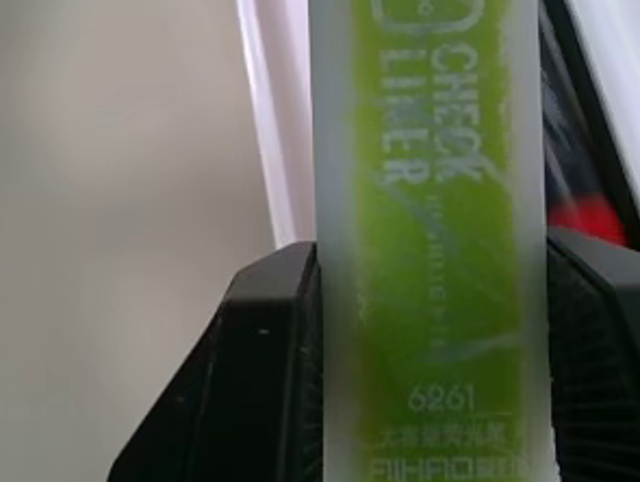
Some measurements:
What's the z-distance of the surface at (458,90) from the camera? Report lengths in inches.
Looks like 3.3 in.
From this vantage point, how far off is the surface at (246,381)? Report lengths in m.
Roughly 0.069 m.
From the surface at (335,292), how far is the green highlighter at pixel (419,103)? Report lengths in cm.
roughly 2.2 cm
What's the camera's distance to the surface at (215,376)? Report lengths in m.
Estimated at 0.070 m.
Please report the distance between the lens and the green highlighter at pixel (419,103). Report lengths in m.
It's about 0.086 m away.
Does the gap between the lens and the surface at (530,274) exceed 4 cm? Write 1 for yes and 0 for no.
1
